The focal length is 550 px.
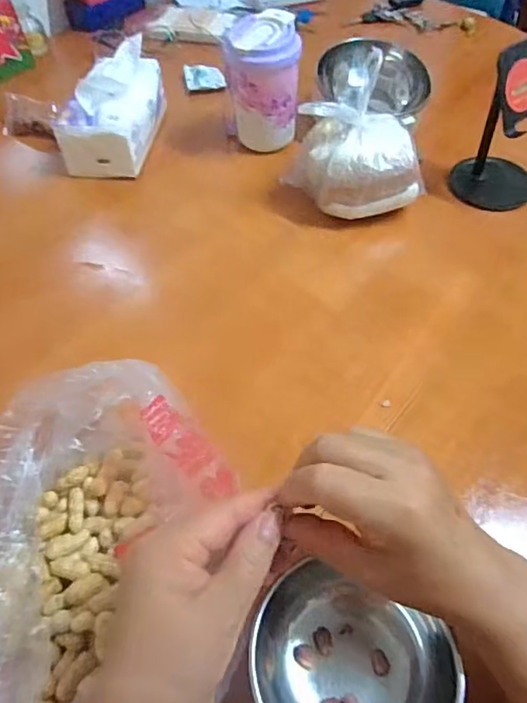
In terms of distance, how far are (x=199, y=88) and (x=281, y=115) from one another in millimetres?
198

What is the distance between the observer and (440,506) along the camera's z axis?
279 millimetres

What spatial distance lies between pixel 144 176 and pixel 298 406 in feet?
1.240

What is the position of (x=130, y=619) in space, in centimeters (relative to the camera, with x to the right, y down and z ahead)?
(-6.1, 12.4, 26.6)

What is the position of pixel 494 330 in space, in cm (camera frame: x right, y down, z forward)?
(21.8, -2.2, 51.0)

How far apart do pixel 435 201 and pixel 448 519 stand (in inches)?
17.70

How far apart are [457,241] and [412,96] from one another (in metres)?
0.227

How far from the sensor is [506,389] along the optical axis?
475 mm

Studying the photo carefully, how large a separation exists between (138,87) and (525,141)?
19.36 inches

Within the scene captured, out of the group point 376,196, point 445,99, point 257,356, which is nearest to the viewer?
point 257,356

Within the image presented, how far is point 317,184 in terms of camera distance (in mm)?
584

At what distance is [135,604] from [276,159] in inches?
22.03

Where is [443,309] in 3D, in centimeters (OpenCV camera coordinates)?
(17.7, -4.3, 52.8)

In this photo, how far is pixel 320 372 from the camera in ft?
1.627

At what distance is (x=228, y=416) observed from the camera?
474 mm

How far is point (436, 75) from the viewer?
0.905 metres

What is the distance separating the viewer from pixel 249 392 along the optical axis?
1.604 feet

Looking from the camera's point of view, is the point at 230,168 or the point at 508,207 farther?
the point at 230,168

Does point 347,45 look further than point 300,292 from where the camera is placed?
Yes

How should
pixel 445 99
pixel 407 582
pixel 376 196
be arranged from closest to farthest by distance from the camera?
pixel 407 582 < pixel 376 196 < pixel 445 99

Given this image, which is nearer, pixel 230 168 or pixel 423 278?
pixel 423 278

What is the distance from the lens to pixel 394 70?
26.82 inches

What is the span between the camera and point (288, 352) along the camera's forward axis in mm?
510
